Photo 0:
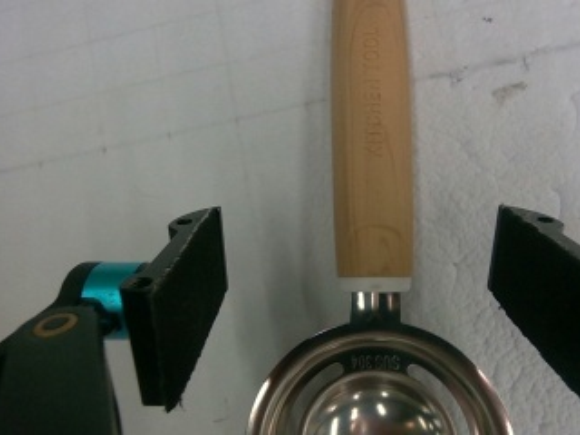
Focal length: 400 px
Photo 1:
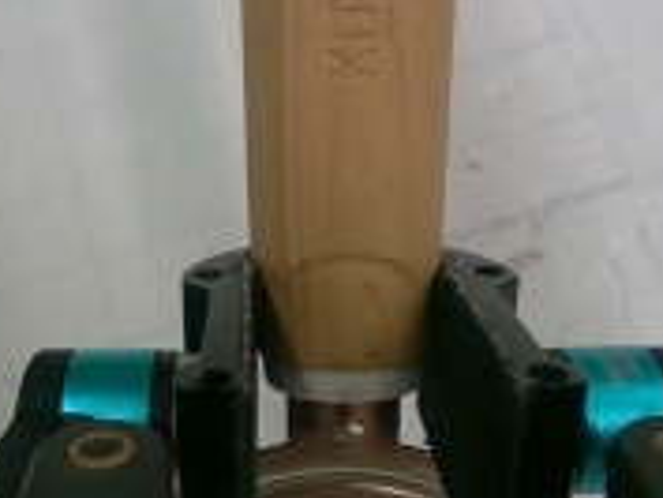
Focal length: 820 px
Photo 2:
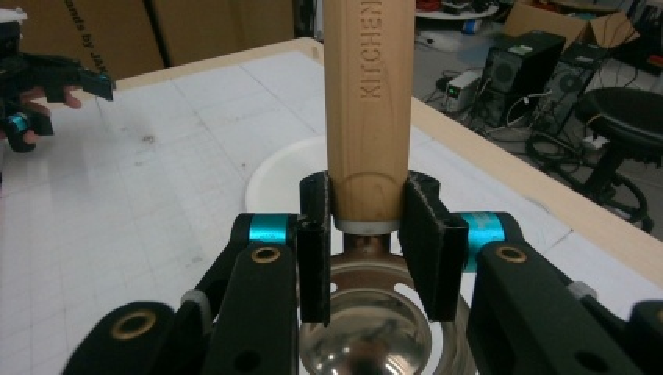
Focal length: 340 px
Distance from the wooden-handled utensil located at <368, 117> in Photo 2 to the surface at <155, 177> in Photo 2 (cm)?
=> 39.8 centimetres
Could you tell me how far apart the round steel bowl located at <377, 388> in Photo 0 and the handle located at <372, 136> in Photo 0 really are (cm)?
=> 6.4 centimetres
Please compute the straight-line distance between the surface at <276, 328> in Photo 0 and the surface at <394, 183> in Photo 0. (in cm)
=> 5.8 centimetres
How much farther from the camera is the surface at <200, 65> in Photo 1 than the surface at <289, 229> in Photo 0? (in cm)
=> 6.9 centimetres
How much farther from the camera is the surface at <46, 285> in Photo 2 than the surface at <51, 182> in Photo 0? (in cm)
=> 16.7 centimetres
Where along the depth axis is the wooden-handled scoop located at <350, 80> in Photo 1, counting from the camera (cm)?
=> 9.4 centimetres
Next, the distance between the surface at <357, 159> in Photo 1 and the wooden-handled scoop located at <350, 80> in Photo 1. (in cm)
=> 0.9 centimetres
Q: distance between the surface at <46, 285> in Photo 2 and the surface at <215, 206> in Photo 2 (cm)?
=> 16.4 centimetres
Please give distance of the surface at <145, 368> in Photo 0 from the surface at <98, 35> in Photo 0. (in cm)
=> 12.5 centimetres
